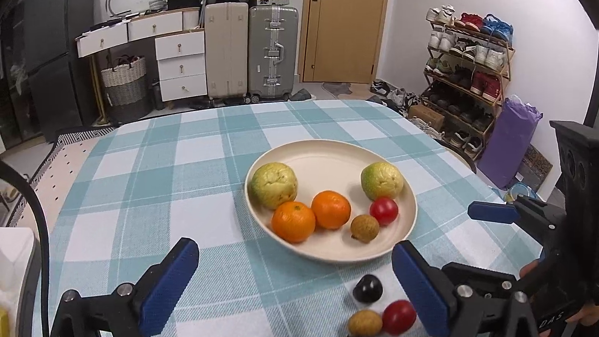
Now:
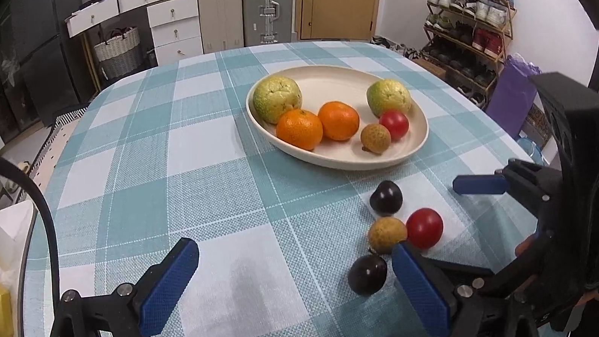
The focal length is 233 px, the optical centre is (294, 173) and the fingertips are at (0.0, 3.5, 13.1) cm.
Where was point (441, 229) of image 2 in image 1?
[413, 318]
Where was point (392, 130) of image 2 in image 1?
[382, 218]
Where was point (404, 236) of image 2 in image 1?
[379, 327]
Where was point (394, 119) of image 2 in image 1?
[385, 207]
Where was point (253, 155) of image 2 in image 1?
[250, 240]
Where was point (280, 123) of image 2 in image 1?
[276, 216]
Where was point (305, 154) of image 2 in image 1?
[297, 251]
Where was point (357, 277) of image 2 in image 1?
out of view
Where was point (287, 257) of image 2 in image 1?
out of view
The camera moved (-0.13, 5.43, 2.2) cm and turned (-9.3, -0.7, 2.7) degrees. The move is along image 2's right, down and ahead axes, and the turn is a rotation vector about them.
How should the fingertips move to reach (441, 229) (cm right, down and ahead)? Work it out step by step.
In image 1: (413, 318)
Lens distortion: too large to triangulate
Depth ≈ 15.1 cm
Right of the camera ≈ 11.4 cm
Down from the camera ≈ 4.4 cm
Offset = (right, down, depth) - fingertips = (11.4, 4.4, 15.1) - (0.0, 3.5, 13.1) = (11.4, 0.9, 2.0) cm
Between the fingers? no
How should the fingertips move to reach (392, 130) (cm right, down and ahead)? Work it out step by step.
In image 1: (382, 218)
Lens distortion: too large to triangulate
Depth ≈ 24.5 cm
Right of the camera ≈ 11.1 cm
Down from the camera ≈ -4.8 cm
Offset = (right, down, depth) - fingertips = (11.1, -4.8, 24.5) - (0.0, 3.5, 13.1) = (11.1, -8.3, 11.4) cm
Between the fingers? no
